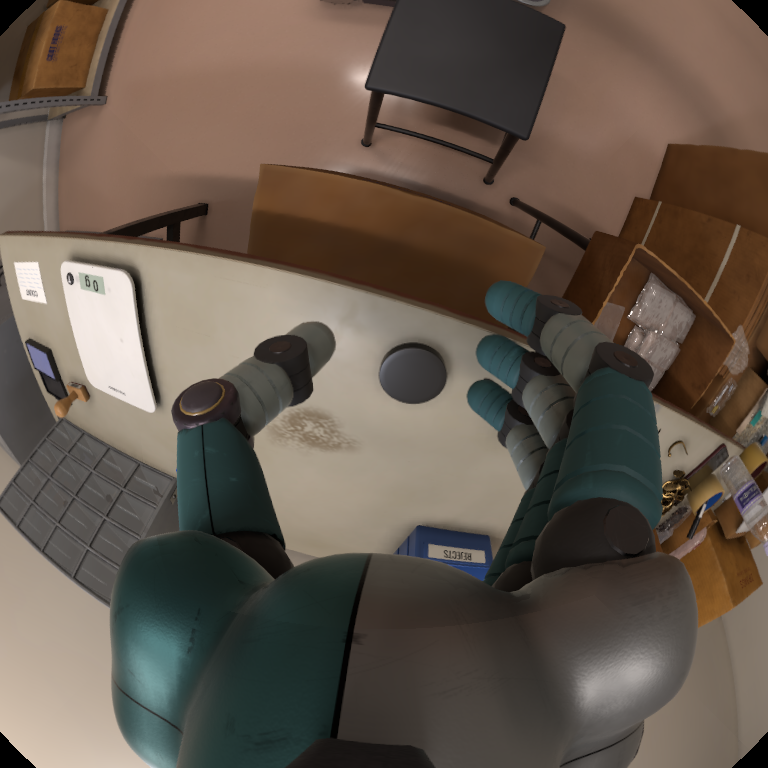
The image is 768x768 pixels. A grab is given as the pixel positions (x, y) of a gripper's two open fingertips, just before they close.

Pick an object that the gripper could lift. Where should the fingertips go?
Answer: [[368, 370], [457, 373]]

